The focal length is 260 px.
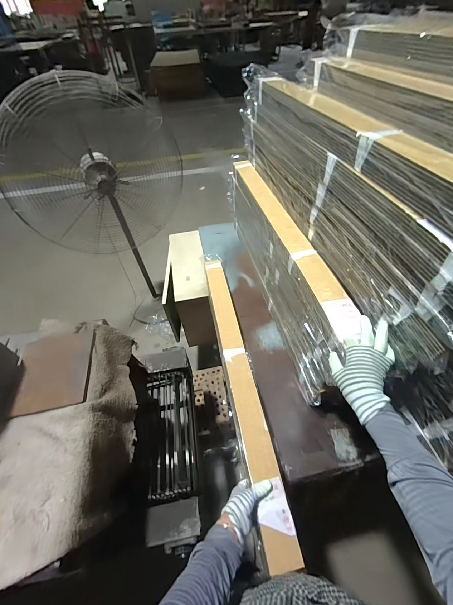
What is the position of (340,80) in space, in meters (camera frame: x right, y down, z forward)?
(0.264, -0.512, 0.593)

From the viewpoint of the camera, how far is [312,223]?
716 mm

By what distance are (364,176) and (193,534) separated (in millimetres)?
928

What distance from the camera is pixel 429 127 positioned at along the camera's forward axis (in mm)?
434

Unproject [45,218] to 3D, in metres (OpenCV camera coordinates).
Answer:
(-0.866, -0.401, 1.231)

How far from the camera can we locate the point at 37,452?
533mm

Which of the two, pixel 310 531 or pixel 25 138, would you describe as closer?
pixel 25 138

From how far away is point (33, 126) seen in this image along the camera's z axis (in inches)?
39.24

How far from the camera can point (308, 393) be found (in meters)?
0.800

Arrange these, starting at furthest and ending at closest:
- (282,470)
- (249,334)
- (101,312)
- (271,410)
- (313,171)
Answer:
(101,312) → (249,334) → (271,410) → (282,470) → (313,171)

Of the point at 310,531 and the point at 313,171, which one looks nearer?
the point at 313,171

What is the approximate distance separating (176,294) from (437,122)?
3.245 ft

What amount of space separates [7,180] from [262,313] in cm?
116.7

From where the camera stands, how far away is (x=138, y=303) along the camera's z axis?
198.9cm

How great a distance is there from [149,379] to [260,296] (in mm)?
543

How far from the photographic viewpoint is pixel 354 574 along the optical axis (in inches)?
41.29

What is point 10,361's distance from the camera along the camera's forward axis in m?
0.645

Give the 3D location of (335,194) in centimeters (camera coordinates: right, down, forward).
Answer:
(24.5, -24.1, 57.4)

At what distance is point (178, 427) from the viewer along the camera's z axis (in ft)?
2.797

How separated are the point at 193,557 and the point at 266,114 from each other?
1.129 metres

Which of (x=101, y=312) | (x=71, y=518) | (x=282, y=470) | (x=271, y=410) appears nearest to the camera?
(x=71, y=518)

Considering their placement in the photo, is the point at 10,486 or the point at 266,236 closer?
the point at 10,486

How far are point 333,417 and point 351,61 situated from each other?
98.3cm
